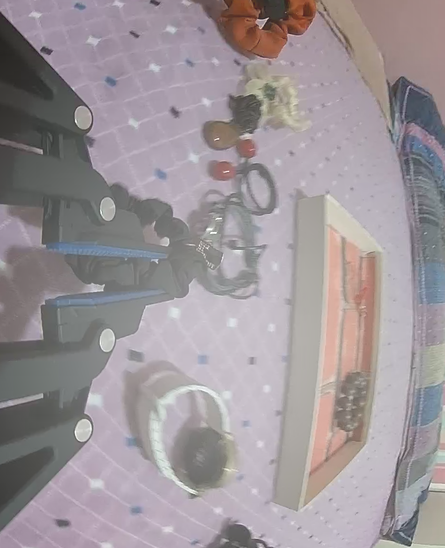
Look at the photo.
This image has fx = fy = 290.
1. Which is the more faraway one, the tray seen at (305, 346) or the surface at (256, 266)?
the tray seen at (305, 346)
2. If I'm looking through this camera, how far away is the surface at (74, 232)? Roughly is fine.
approximately 72 mm
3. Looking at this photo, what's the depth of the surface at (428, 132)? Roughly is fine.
approximately 1081 mm
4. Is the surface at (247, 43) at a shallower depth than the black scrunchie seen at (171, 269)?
no
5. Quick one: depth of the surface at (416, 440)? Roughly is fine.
approximately 851 mm
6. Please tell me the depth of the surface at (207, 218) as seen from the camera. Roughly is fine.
approximately 189 mm
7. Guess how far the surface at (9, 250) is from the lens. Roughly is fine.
approximately 110 mm
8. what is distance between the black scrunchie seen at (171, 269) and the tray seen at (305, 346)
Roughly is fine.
approximately 181 mm
